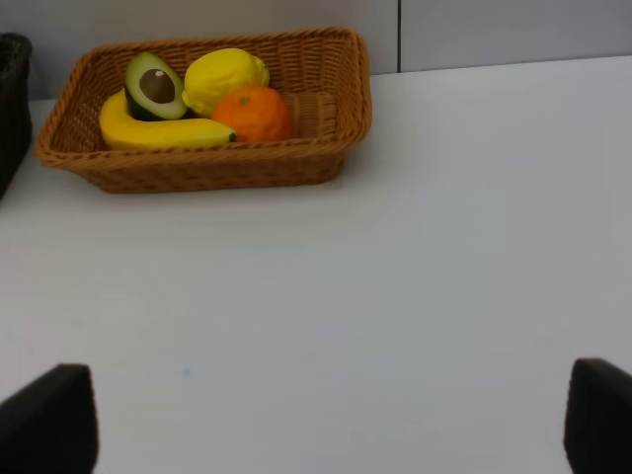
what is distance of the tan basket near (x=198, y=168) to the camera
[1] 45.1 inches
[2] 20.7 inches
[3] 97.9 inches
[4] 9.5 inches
[2] 20.7 inches
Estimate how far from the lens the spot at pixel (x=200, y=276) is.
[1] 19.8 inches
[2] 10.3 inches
[1] 19.8 inches
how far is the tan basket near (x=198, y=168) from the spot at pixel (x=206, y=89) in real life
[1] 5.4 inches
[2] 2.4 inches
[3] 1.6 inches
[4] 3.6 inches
[4] 3.6 inches
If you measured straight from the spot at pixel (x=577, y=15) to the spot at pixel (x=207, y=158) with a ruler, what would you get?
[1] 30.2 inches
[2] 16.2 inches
[2] 16.2 inches
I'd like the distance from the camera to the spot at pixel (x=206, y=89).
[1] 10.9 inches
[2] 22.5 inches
[2] 22.5 inches
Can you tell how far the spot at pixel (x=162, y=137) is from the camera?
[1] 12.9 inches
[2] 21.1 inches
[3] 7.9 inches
[2] 21.1 inches
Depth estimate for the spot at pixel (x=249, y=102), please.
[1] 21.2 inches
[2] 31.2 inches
[1] 21.2 inches
